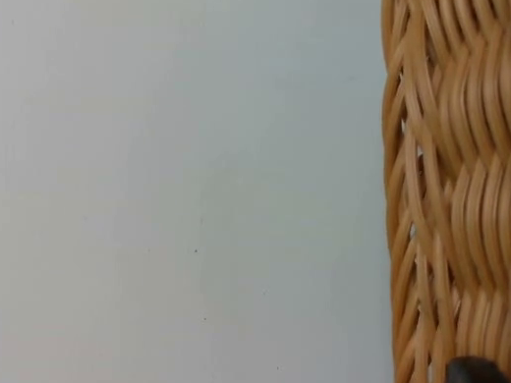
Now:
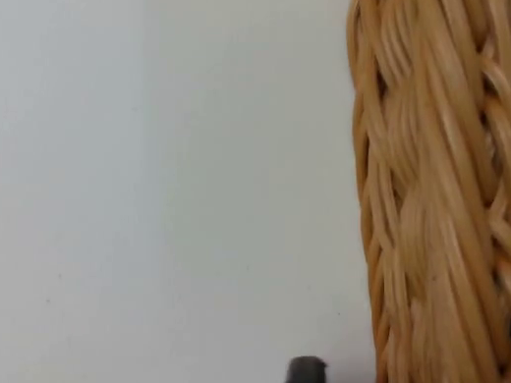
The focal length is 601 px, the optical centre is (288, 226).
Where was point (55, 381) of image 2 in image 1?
out of view
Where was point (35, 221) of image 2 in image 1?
out of view
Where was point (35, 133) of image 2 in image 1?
out of view
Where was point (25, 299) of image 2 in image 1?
out of view
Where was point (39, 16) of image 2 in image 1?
out of view
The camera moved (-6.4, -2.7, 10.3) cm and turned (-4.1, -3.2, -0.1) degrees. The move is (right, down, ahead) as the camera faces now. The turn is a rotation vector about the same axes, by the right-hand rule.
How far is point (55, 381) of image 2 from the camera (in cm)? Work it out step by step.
Match in image 1: out of view, so can't triangulate
Depth by eye ≈ 13.7 cm
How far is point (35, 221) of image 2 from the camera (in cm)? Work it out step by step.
Match in image 1: out of view, so can't triangulate
Depth by eye ≈ 13.9 cm
